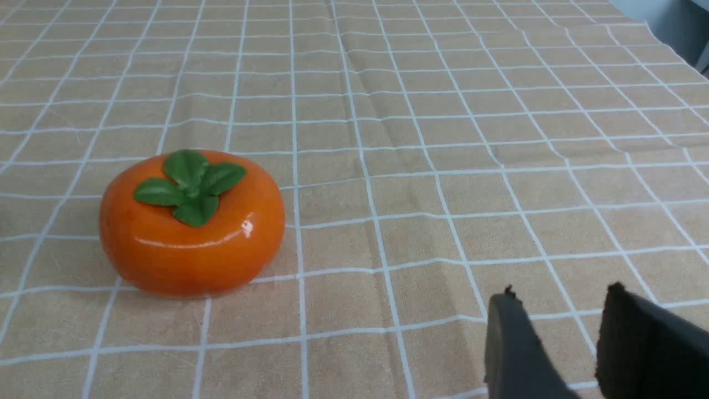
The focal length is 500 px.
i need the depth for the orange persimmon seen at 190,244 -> 0.225 m
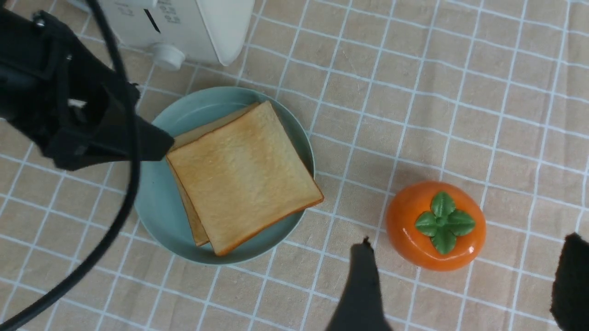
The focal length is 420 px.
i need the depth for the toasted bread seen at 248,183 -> 0.401 m
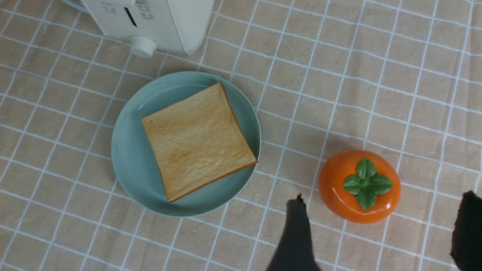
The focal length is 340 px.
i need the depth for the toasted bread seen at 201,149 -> 0.402 m
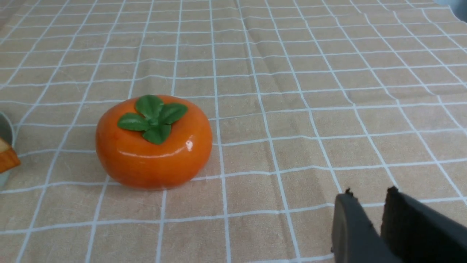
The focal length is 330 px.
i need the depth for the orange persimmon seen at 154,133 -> 0.239 m
